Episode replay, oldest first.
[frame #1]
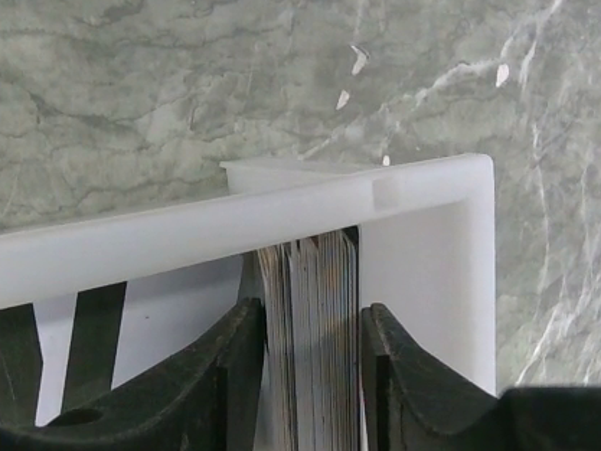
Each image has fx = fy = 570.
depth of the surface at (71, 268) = 3.6 inches
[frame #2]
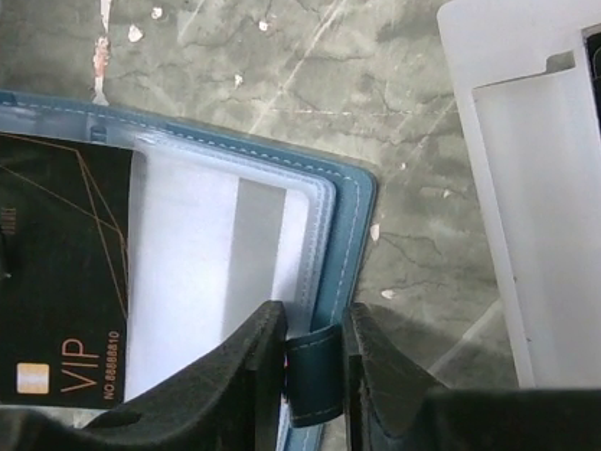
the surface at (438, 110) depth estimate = 5.3 inches
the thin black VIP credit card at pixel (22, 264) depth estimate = 6.3 inches
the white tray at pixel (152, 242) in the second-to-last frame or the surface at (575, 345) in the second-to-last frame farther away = The surface at (575, 345) in the second-to-last frame
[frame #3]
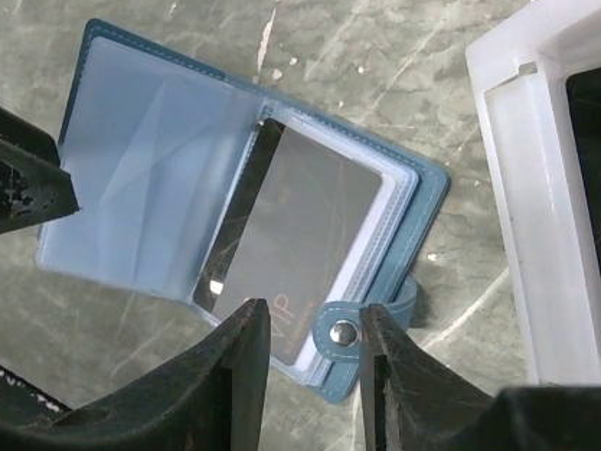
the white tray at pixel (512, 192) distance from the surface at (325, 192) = 2.9 inches
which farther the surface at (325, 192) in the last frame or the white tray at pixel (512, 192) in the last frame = The surface at (325, 192) in the last frame
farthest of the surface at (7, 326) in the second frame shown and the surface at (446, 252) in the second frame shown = The surface at (7, 326) in the second frame shown
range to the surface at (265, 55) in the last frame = 9.2 inches
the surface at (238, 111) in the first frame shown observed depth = 7.4 inches
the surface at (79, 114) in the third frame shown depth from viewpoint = 8.6 inches
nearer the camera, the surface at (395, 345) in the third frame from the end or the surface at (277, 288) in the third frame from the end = The surface at (395, 345) in the third frame from the end
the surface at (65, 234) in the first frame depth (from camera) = 3.7 inches
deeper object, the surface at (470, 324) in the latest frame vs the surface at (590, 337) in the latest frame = The surface at (470, 324) in the latest frame
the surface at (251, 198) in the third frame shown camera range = 9.0 inches
